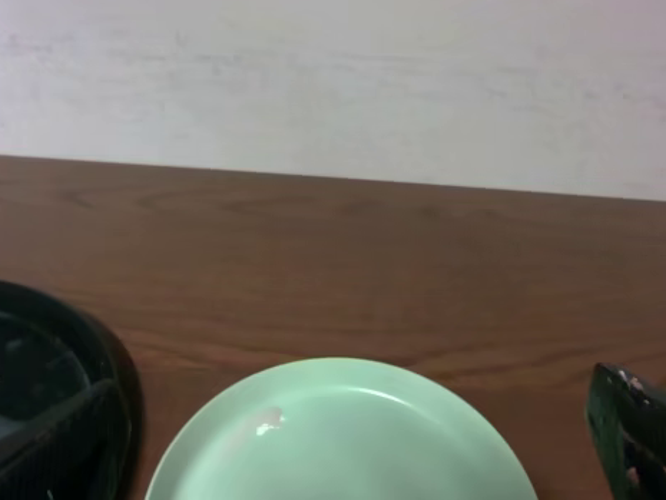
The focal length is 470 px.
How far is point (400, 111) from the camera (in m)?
0.578
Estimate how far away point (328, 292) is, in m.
0.409
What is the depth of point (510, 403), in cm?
31.5
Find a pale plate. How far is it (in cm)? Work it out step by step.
Pixel: (334, 429)
Edges: (182, 429), (493, 429)
Apparent size = 493 - 182 = 311 px
Physical size ~ 17.5 cm
Distance from the camera = focal length * physical size / apparent size = 470 * 17.5 / 311 = 26.4 cm
